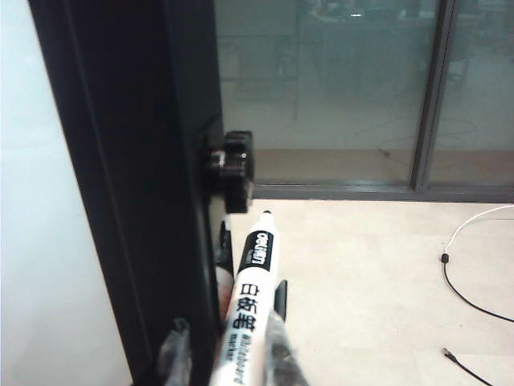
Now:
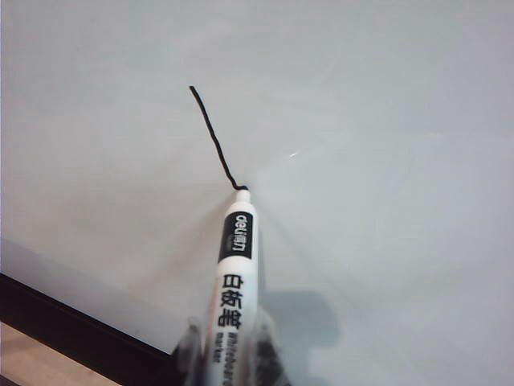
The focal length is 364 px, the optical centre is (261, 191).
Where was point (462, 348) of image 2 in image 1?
out of view
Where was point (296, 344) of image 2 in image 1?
out of view
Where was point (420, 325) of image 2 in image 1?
out of view
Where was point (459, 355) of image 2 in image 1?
out of view
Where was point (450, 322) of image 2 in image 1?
out of view
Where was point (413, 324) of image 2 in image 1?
out of view
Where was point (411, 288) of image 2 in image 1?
out of view
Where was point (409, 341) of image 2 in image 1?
out of view
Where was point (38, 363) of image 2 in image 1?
out of view
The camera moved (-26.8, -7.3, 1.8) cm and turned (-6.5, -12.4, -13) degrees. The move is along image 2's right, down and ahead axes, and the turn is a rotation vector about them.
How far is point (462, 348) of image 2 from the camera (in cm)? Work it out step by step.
Same point in image 1: out of view, so can't triangulate
Estimated depth: about 17.8 cm
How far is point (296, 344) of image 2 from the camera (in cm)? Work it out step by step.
Same point in image 1: out of view, so can't triangulate
Estimated depth: about 22.3 cm
